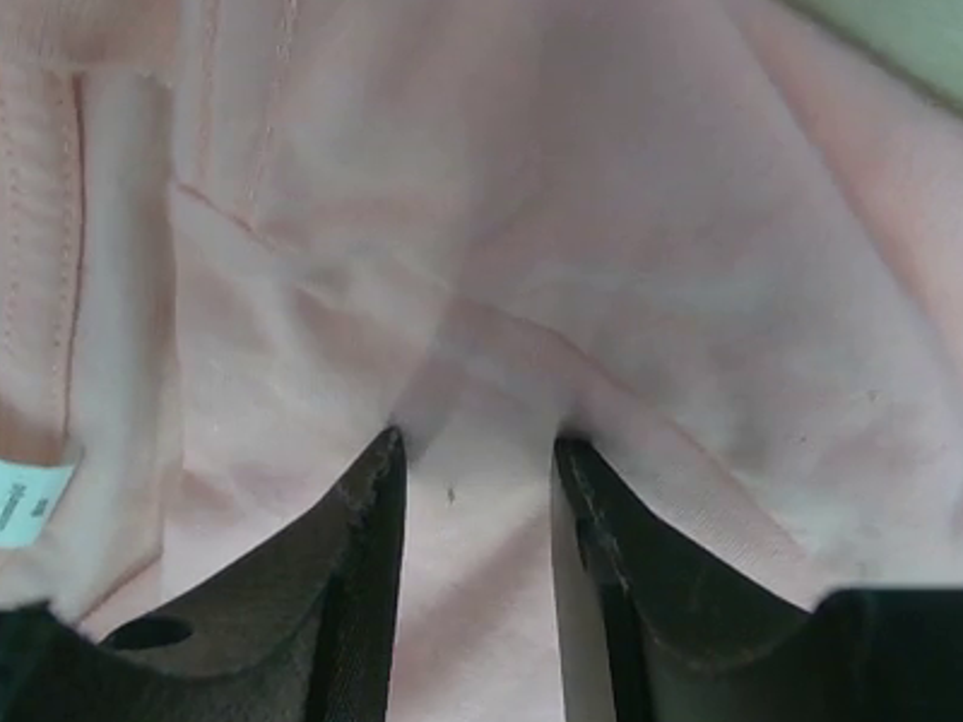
(1) Gripper needs to go left or right to reach the pink cloth at pixel (576, 119)? Use a full sentence.
Solution: Relative to the end effector, the pink cloth at pixel (576, 119) falls on the right.
(2) Along the tool's pointing axis, how far past the tip is the pink cloth at pixel (576, 119)? Use a full sentence.
Solution: Depth-wise, along the approach, the pink cloth at pixel (576, 119) lies in front of the fingers by 15 mm.
